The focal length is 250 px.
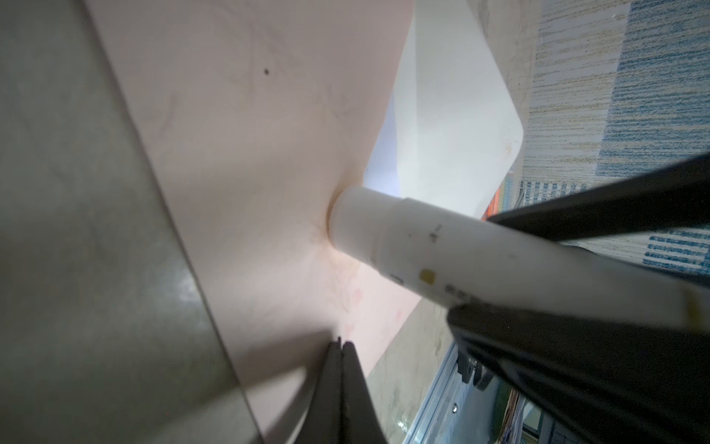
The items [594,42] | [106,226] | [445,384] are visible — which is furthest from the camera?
[594,42]

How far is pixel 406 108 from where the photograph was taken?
104 millimetres

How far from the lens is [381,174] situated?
0.327ft

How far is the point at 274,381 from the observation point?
0.078 m

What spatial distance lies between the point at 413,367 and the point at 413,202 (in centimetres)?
14.4

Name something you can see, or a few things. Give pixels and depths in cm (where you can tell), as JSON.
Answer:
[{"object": "white glue stick", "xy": [442, 250]}, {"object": "peach-tan envelope", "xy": [250, 134], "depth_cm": 6.0}]

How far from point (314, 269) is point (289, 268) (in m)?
0.011

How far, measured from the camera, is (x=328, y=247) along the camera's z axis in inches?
3.44

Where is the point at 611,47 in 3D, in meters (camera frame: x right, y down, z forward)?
(0.419, -0.241, 0.385)

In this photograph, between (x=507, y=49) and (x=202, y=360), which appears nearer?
(x=202, y=360)

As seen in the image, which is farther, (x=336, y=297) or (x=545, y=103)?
(x=545, y=103)

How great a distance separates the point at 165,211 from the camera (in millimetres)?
50

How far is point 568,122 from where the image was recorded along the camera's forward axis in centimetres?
44.5

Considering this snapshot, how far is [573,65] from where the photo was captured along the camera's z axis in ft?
1.367

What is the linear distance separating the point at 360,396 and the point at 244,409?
0.034m

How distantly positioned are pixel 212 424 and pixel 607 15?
63.2cm

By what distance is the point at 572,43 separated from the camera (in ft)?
1.343

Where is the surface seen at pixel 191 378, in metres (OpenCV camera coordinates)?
(-0.036, 0.037, 0.059)
